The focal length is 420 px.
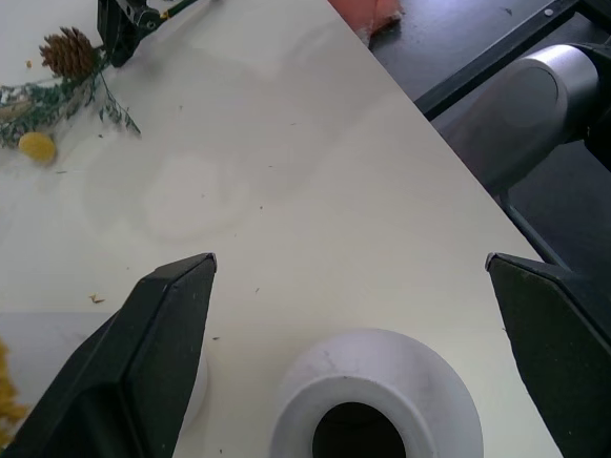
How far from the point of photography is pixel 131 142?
33.7 cm

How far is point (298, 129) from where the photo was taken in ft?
0.989

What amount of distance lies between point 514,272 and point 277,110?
249mm

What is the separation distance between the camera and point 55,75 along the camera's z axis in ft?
1.250

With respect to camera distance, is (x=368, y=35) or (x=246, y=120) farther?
(x=368, y=35)

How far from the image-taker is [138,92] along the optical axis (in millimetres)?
350

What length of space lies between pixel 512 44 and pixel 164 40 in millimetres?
875

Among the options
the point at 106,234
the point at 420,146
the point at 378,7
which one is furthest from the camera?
the point at 378,7

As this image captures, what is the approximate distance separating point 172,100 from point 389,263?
0.218 m

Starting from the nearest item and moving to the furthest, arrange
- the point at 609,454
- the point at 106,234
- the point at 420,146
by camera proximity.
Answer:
the point at 609,454, the point at 420,146, the point at 106,234

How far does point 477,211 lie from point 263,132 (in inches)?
6.25

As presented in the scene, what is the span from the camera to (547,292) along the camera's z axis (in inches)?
3.09

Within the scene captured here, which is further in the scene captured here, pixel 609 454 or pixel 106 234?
pixel 106 234

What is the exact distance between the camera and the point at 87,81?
1.165 feet

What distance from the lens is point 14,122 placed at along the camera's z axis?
372mm

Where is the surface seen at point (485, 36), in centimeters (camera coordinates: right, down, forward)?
(46.4, -49.9, 106.6)

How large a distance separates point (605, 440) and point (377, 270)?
0.196 meters

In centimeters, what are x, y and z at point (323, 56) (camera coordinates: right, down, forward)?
(1.4, -13.0, 31.4)

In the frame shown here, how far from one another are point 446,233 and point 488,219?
0.087 ft

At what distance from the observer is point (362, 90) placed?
0.297 metres

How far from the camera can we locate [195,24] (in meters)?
0.356

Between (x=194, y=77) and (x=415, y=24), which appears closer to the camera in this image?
(x=194, y=77)

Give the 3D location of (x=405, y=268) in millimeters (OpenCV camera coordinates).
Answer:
(61, 24, 255)
